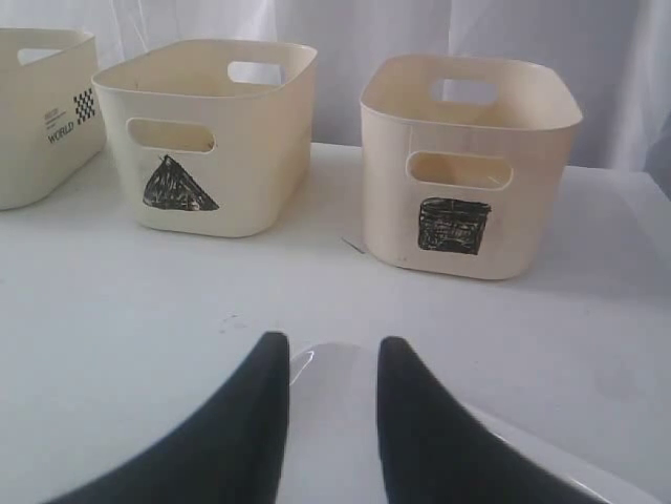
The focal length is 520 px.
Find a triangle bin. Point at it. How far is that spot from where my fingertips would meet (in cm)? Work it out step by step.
Where the fingertips would meet: at (331, 367), depth ≈ 12.0 cm
Triangle bin: at (252, 158), depth ≈ 47.3 cm
Forward = object depth - fingertip depth = 47.3 - 12.0 = 35.3 cm
Right of the fingertips ≈ -7.5 cm
Down from the fingertips ≈ -9.8 cm
Total distance = sqrt(forward^2 + right^2 + down^2) = sqrt(35.3^2 + (-7.5)^2 + (-9.8)^2) = 37.4 cm
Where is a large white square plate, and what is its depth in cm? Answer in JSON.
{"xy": [333, 420], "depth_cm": 33.2}
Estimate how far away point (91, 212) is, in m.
0.57
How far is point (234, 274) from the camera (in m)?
0.47
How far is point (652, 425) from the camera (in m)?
0.33
